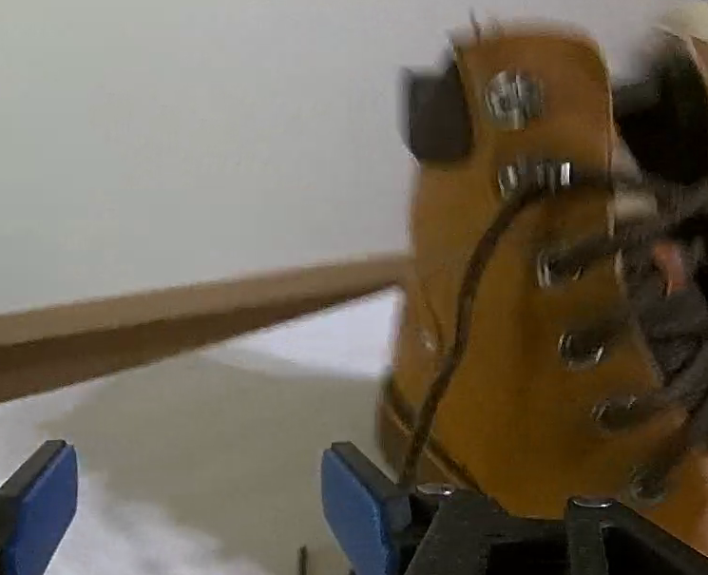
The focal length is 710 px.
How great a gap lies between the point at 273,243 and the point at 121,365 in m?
0.465

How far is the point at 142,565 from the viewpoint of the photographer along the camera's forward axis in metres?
0.220

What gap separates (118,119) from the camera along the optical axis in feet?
4.569

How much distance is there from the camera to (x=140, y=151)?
4.736 feet

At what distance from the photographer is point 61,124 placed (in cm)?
133.9

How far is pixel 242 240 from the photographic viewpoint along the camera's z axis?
1649 millimetres

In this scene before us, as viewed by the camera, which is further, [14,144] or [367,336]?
[14,144]

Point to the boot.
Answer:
(528, 263)

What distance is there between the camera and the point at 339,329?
0.389m

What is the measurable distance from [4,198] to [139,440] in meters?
1.264

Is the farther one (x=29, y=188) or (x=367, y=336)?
(x=29, y=188)

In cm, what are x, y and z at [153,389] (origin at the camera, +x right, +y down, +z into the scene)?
(-9.2, 4.7, 31.9)

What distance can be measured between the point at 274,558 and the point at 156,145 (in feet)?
4.412

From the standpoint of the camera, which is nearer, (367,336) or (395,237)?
(367,336)

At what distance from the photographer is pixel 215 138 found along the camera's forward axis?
1.509m

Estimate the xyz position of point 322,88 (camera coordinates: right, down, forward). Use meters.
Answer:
(-0.061, -0.446, 1.569)

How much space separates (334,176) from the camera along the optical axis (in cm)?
168.2

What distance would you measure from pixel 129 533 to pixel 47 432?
0.238 ft
